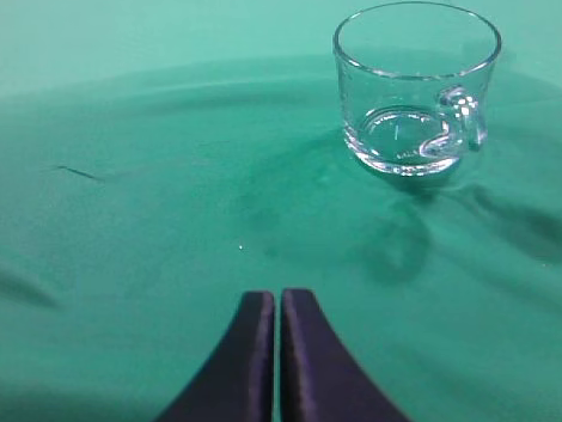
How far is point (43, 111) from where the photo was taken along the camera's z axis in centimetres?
42.0

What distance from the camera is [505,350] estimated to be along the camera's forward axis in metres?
0.26

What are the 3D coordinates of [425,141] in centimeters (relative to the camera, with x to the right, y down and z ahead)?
(7.9, -3.8, 32.5)

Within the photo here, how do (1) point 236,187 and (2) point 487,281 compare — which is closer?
(2) point 487,281

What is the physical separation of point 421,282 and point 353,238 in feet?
0.14

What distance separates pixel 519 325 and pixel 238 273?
0.439 ft

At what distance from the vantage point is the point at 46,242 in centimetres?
32.6

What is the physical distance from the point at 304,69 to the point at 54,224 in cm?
21.6

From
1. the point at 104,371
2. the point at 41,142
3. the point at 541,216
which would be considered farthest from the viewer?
the point at 41,142

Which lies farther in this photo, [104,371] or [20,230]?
[20,230]

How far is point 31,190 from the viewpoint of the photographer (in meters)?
0.36

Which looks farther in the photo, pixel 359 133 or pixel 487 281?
pixel 359 133

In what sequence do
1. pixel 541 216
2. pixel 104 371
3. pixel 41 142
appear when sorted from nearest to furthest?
pixel 104 371 < pixel 541 216 < pixel 41 142

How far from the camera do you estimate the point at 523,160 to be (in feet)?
1.16

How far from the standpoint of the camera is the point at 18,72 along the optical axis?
46.5cm

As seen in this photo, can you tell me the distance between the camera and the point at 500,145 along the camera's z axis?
365 mm

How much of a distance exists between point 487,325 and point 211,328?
126 millimetres

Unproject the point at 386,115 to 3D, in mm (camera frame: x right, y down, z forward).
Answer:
(58, -52, 320)

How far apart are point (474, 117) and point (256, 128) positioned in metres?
0.14

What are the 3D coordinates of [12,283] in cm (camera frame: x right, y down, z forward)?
(-13.9, 3.7, 30.5)

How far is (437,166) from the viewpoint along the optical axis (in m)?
0.34

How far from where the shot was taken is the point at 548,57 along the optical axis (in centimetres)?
43.7

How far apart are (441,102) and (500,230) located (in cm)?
7.4
